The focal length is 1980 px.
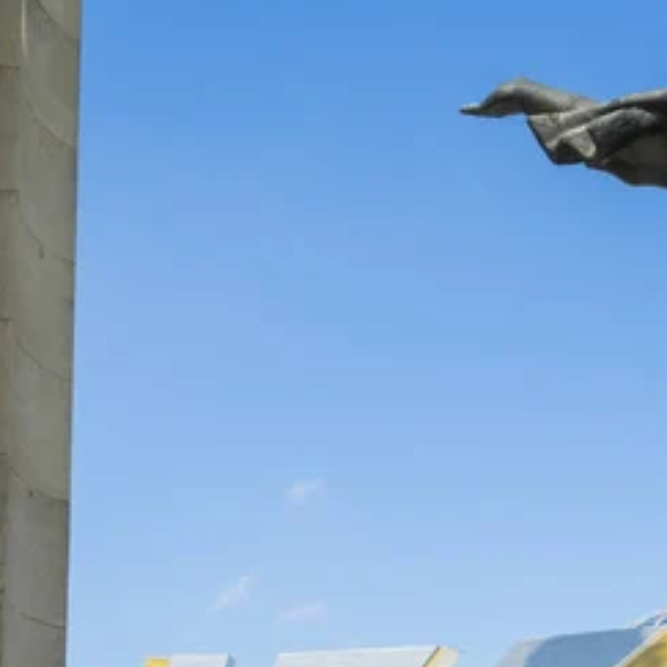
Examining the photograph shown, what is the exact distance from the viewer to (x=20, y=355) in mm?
13823

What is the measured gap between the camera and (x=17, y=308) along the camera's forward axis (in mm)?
13807

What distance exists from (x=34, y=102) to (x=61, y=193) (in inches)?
30.3

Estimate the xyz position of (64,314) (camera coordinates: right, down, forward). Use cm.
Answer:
(-199, -15, 1480)

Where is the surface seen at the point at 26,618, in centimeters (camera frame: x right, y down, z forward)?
(-208, 192, 1370)

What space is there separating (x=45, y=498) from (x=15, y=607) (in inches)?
41.4

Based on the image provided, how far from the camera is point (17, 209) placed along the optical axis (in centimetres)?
1379

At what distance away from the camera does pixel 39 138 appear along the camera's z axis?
1451cm

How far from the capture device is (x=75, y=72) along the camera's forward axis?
15.3 meters

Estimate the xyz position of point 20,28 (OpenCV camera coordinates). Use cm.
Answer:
(-223, -217, 1408)

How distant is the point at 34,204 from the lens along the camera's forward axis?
46.8ft

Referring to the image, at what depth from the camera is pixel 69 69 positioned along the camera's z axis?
49.9 ft

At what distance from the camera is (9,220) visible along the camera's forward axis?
45.2 feet

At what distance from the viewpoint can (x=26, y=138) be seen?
14.1 meters
